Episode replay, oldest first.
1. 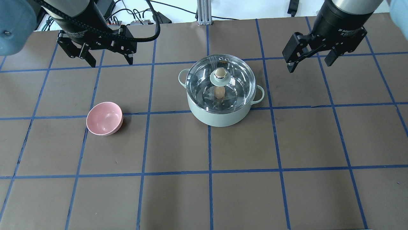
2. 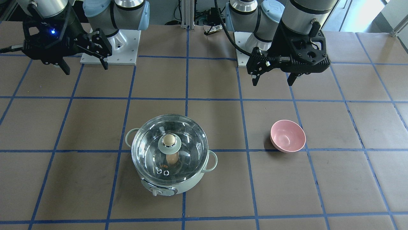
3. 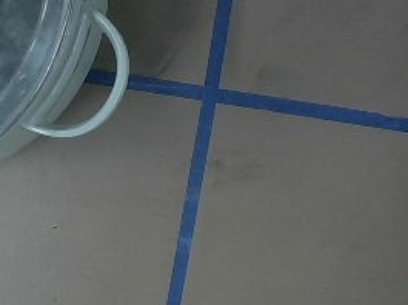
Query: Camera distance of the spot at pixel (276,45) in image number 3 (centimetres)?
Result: 48.7 cm
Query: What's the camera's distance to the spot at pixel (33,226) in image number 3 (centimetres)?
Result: 49.5 cm
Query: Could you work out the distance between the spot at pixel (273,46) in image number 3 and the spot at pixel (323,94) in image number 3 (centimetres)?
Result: 4.7 cm
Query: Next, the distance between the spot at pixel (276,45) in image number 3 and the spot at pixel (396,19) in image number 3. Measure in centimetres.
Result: 8.1 cm
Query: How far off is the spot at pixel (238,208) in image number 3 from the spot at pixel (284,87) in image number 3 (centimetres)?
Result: 8.9 cm
